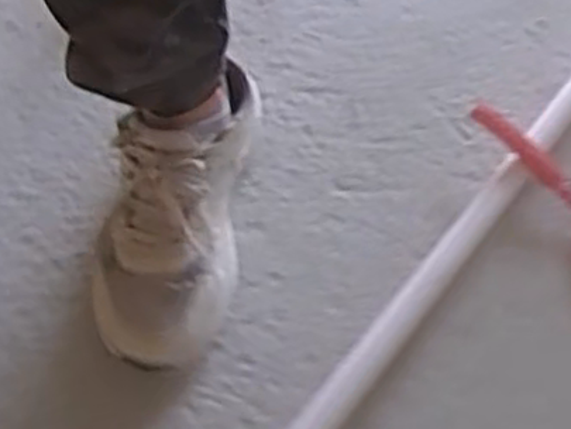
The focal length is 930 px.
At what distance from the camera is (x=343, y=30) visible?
0.95 m

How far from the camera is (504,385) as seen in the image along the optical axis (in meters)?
0.76

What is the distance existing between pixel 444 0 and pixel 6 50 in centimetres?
45.5

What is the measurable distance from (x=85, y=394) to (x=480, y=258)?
343mm

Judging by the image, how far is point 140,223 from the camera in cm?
72.1

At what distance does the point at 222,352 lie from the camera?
74.9 centimetres

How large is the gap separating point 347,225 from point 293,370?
0.15 metres

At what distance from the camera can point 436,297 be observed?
2.544ft

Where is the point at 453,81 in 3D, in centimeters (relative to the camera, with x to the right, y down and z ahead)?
(16.2, -13.1, 91.5)

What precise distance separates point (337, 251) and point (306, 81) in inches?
7.68

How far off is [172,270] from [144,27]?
0.19m

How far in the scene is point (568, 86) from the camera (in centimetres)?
91.3

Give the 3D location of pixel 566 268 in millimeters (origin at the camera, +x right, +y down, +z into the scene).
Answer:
(232, 44, 797)

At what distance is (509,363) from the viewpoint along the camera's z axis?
76.5 cm

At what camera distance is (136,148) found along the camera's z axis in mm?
725

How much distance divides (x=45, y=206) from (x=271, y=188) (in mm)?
202

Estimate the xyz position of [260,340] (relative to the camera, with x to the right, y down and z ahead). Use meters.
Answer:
(-0.022, 0.101, 0.755)

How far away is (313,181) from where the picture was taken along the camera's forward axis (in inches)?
33.43
